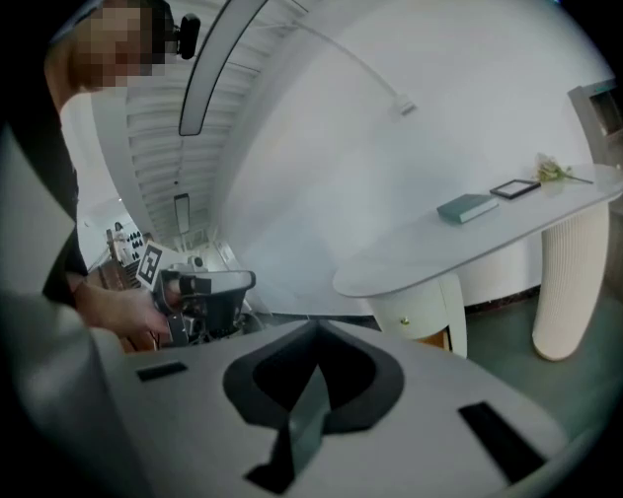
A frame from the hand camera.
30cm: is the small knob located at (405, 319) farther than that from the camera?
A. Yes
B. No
A
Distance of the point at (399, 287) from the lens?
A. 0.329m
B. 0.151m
A
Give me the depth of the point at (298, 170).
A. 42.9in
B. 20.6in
A
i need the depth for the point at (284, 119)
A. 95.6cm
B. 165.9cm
A
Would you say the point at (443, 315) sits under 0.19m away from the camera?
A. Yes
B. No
B
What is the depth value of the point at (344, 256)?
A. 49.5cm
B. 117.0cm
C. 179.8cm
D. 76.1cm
B
